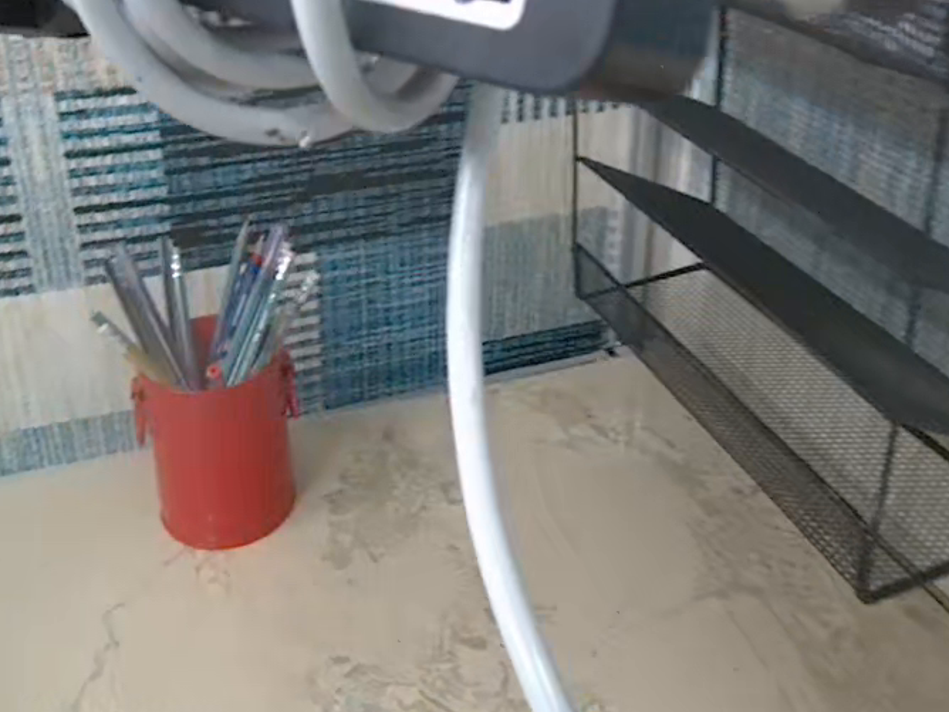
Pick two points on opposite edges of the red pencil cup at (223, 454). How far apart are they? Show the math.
Actual size ≈ 8.5 cm
Edge pixels: (156, 468), (287, 442)
Size in pixels = √((287 - 156)² + (468 - 442)²) = 134 px
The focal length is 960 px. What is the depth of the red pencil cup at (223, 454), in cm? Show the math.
Depth = focal length · actual size / size in pixels = 960 · 8.5 / 134 = 60.9 cm
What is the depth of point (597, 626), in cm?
57.6
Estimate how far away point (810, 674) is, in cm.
54.3
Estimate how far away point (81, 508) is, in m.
0.677
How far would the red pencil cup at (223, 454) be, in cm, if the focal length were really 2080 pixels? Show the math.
Depth = focal length · actual size / size in pixels = 2080 · 8.5 / 134 = 131.9 cm
